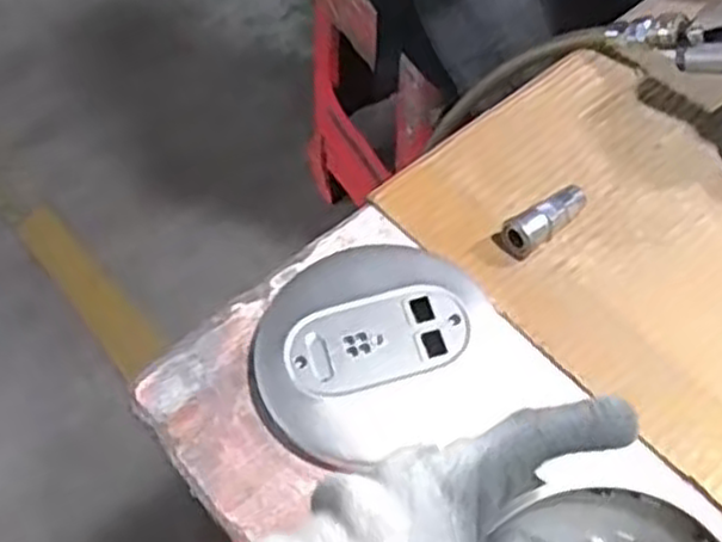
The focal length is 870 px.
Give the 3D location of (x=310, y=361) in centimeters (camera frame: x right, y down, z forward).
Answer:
(-2.7, 4.9, 47.6)

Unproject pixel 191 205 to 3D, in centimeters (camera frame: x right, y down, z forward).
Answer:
(-26.6, -10.2, 138.1)

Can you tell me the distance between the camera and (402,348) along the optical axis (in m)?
0.472

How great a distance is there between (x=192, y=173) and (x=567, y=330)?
0.993 m

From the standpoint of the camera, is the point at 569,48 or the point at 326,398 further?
the point at 569,48

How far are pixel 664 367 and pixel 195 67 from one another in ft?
3.818

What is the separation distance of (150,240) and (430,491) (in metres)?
1.096

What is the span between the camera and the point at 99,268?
1.350 meters

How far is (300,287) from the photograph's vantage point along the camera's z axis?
507 mm

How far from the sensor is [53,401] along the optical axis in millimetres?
1251

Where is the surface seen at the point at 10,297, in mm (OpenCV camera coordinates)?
(-526, 40, 1328)

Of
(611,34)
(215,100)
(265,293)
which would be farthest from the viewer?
(215,100)

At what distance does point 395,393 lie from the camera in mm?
464

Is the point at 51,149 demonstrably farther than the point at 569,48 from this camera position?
Yes

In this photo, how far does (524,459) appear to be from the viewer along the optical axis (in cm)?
34.9

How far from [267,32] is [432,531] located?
128.4 centimetres

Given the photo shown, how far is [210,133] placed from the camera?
1489 millimetres

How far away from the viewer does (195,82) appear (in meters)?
1.478

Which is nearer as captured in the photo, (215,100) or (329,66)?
(329,66)

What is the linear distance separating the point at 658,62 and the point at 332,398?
320 millimetres

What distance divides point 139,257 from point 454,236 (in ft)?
3.025

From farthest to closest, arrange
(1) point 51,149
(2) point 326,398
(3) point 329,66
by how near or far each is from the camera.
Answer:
(1) point 51,149 > (3) point 329,66 > (2) point 326,398

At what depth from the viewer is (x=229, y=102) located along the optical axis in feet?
4.879
